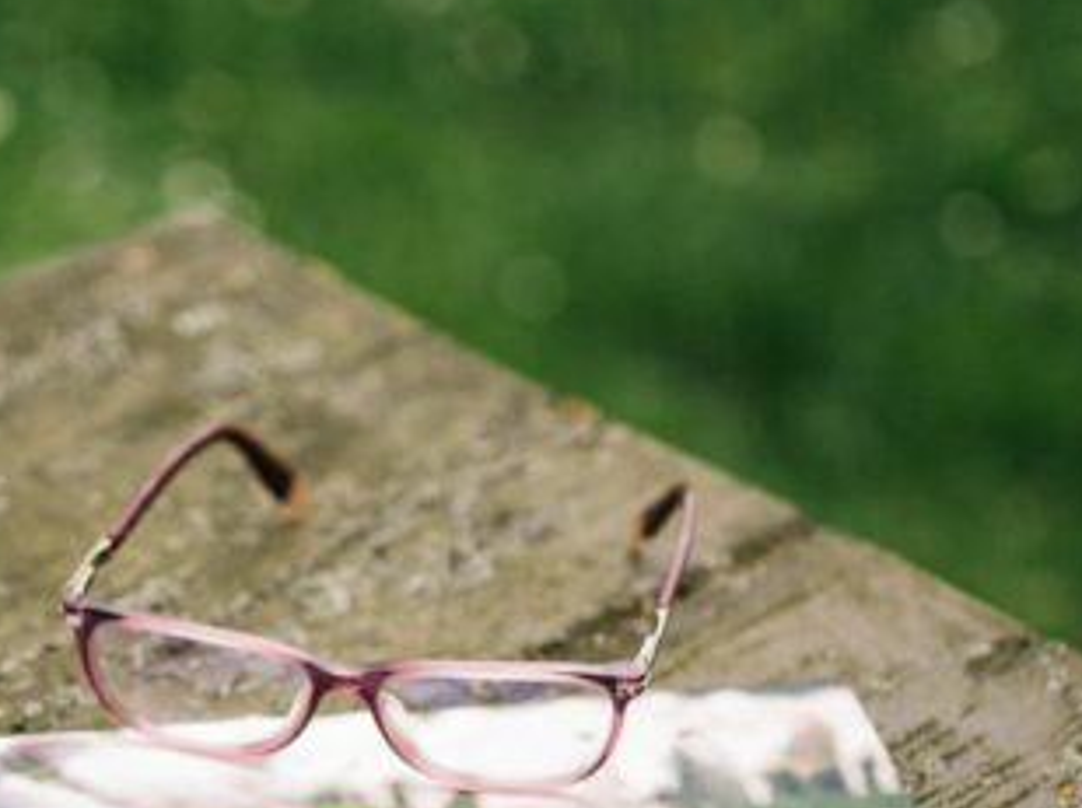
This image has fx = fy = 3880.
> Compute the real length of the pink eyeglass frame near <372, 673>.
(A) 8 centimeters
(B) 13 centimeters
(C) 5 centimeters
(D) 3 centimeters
(B) 13 centimeters
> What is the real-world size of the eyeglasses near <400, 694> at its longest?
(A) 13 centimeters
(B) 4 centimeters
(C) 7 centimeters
(A) 13 centimeters
